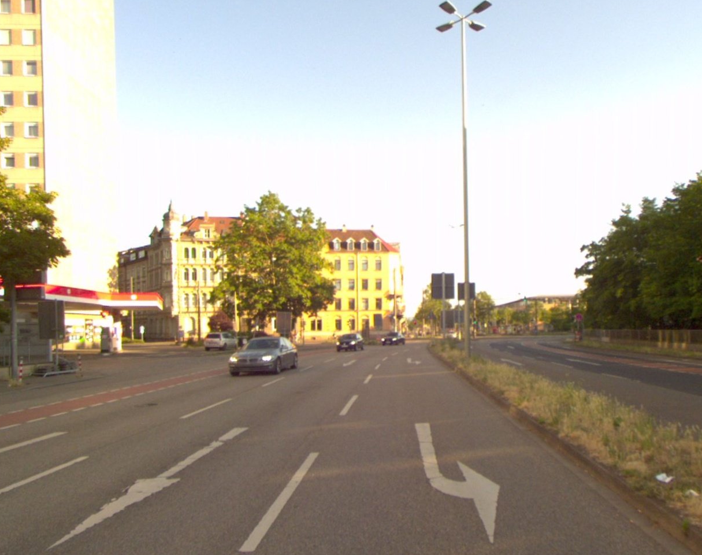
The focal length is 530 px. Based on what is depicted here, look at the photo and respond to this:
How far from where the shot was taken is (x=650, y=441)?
17.4 ft

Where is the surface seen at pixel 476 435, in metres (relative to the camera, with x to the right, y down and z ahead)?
(1.98, 2.45, 7.82)

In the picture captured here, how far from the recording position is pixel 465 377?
15.4m

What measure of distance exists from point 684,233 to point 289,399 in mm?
29069

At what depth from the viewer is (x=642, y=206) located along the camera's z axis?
4248 cm

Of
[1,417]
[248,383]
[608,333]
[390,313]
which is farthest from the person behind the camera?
[390,313]

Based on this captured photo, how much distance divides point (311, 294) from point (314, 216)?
9.44m

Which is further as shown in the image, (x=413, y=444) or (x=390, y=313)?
(x=390, y=313)

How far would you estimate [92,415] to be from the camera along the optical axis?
11.8 meters

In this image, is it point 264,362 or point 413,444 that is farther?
point 264,362

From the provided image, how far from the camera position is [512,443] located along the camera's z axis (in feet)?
23.3

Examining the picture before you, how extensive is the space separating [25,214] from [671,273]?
105 feet

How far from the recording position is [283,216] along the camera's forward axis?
59.9 m

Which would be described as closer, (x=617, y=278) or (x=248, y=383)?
(x=248, y=383)

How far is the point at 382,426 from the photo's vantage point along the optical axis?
8960mm

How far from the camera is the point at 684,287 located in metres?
29.2

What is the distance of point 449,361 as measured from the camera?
22.2m

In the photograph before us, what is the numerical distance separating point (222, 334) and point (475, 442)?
3836cm

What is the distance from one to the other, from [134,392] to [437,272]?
137 ft

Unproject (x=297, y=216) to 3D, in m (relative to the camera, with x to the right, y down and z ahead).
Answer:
(-5.52, -6.38, 59.14)

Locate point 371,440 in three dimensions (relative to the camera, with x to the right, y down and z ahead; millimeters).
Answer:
(341, 2476, 7766)

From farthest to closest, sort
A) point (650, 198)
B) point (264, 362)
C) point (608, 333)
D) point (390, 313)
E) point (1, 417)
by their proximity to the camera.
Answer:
point (390, 313)
point (608, 333)
point (650, 198)
point (264, 362)
point (1, 417)

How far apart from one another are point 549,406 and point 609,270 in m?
31.7
